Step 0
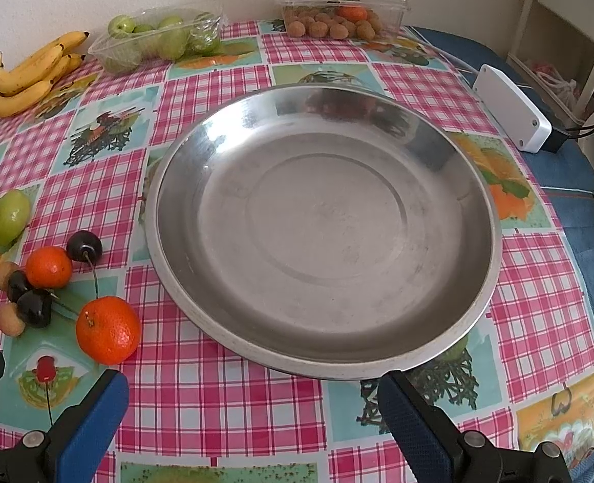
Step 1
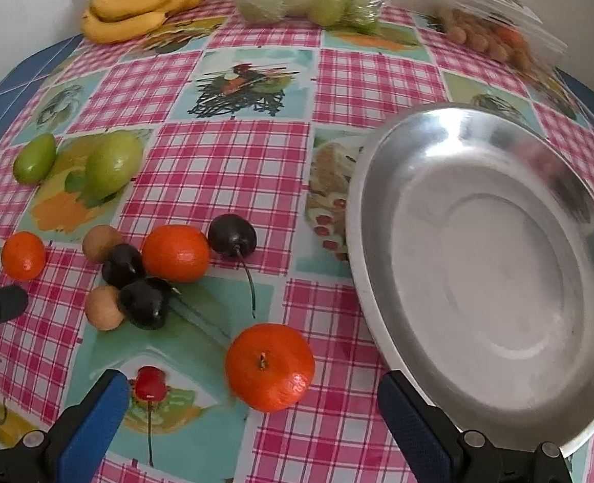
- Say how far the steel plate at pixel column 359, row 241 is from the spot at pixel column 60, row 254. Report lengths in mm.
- 208 millimeters
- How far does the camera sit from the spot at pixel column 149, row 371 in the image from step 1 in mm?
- 149 millimeters
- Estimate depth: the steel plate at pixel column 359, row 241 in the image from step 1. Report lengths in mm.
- 147 millimeters
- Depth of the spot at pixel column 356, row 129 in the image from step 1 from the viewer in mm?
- 228 millimeters
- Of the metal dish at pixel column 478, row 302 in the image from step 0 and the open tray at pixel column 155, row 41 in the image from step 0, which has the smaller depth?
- the metal dish
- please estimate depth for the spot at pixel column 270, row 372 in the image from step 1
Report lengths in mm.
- 120 millimeters
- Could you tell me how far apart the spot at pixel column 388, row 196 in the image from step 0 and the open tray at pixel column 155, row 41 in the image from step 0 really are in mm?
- 344 millimeters
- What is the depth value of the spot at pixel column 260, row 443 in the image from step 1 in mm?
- 132 millimeters
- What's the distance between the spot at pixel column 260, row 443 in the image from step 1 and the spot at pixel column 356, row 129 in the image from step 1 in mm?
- 218 millimeters
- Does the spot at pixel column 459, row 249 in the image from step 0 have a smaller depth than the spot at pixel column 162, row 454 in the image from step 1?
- no
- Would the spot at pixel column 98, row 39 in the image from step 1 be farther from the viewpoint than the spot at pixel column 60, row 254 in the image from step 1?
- yes
